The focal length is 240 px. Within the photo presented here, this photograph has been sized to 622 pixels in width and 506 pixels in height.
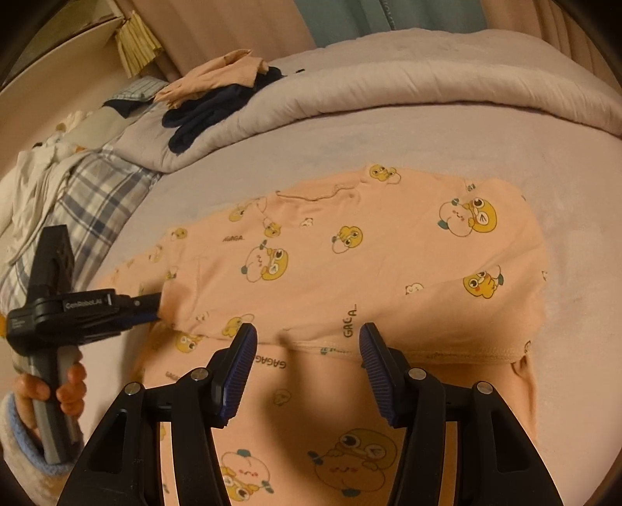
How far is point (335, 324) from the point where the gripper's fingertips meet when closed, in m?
0.02

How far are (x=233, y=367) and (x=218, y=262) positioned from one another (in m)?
0.17

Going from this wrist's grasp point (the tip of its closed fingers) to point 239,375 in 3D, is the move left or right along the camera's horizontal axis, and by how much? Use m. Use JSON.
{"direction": "left", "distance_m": 0.029}

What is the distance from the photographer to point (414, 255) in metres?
0.15

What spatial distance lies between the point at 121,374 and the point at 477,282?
13.85 inches

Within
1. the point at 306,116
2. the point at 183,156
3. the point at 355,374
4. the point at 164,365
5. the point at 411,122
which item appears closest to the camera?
the point at 355,374

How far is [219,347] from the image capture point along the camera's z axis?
174mm

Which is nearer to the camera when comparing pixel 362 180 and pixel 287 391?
pixel 287 391

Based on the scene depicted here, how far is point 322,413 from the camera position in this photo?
117 mm

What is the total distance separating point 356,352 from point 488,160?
21.7 centimetres

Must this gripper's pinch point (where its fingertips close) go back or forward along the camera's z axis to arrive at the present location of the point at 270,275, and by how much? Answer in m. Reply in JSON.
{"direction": "forward", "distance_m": 0.065}

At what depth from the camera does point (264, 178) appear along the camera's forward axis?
0.30 m

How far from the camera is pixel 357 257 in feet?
0.56

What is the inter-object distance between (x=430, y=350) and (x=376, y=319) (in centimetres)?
3.8

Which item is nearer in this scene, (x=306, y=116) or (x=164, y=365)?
(x=164, y=365)

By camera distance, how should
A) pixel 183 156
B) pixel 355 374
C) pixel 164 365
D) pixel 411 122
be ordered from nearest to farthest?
pixel 355 374, pixel 164 365, pixel 411 122, pixel 183 156

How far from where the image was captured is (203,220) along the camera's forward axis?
0.29m

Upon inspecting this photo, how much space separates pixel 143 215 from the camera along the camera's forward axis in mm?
464

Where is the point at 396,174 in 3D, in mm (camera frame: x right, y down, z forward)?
(79, -86, 201)

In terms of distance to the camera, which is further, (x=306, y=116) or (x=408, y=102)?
(x=306, y=116)

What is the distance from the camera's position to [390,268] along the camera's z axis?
155mm

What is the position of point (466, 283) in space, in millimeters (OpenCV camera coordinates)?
(87, 9, 114)

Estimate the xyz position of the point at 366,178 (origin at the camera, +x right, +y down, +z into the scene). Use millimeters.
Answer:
(53, -85, 214)

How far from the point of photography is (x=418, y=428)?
0.168ft

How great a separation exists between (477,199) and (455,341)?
112 millimetres

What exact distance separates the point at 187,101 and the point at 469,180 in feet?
1.86

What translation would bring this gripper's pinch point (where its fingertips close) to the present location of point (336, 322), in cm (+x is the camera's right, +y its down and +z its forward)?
(1.6, -0.2, 1.9)
